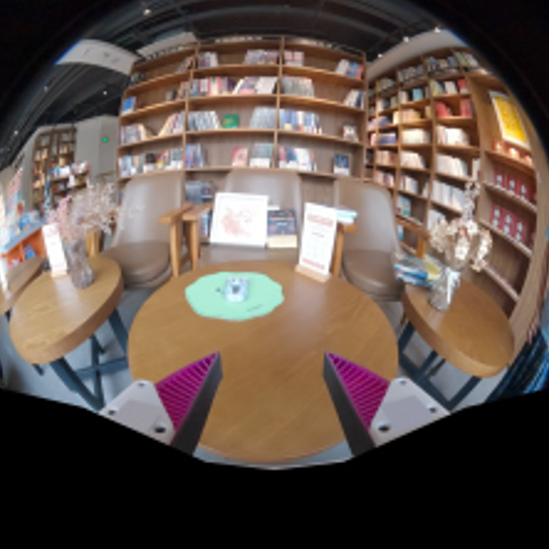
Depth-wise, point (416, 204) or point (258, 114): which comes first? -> Point (258, 114)
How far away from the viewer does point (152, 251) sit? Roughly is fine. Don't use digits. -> Three feet
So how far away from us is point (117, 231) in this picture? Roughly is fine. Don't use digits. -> Four feet
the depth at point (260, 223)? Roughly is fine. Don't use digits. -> Four feet
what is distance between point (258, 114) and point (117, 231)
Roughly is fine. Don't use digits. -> Five feet
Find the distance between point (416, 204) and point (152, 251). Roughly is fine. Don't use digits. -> Ten feet
